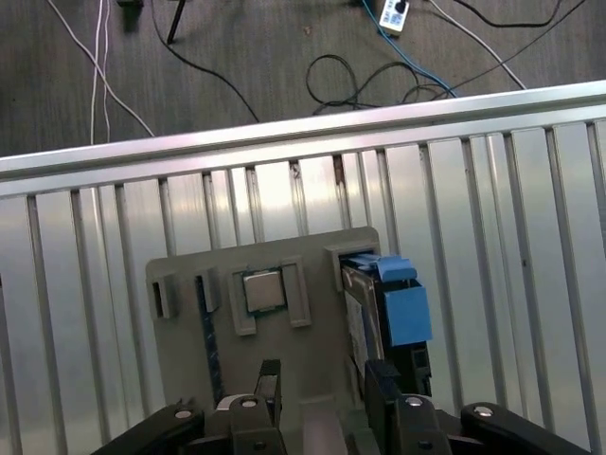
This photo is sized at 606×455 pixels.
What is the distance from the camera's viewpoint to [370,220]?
34.2cm

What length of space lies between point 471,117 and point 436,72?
0.995 m

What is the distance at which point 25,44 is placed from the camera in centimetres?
119.2

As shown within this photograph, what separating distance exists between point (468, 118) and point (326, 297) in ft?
0.693

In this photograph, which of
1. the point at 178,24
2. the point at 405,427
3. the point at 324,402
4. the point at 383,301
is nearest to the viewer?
the point at 405,427

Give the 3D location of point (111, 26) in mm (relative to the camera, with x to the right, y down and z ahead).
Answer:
(-609, -661, 1195)

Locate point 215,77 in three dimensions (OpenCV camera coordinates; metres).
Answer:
(-0.273, -0.494, 1.197)

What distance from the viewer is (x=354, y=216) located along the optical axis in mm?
341

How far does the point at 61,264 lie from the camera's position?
1.102 feet

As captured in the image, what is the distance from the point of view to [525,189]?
34.5cm

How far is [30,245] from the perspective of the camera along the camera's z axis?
0.335 metres

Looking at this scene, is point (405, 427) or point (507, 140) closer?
point (405, 427)

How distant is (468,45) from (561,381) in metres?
1.185

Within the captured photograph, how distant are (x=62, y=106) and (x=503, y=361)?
137.4cm

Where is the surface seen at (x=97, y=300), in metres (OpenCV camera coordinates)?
(-0.183, 0.062, 0.336)

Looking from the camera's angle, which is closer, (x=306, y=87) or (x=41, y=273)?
(x=41, y=273)

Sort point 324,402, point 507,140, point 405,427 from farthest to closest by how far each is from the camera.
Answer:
point 507,140 > point 324,402 > point 405,427

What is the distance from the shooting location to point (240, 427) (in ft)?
0.328

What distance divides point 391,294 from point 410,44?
4.093 ft

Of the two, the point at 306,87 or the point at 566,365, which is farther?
the point at 306,87

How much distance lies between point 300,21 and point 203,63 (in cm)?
34.1

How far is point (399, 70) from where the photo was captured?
47.46 inches

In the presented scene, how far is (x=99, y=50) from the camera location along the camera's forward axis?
3.919 ft
